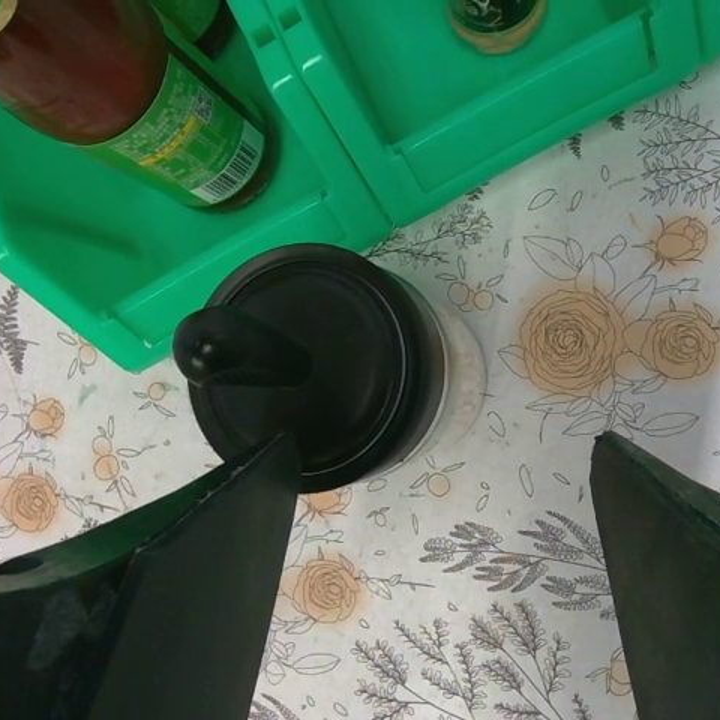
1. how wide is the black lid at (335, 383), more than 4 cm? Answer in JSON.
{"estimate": true}
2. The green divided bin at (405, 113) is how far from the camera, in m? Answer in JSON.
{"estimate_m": 0.268}
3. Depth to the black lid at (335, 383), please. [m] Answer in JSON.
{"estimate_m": 0.150}
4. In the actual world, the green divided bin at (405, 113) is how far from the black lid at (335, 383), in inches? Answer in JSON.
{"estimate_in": 6.3}
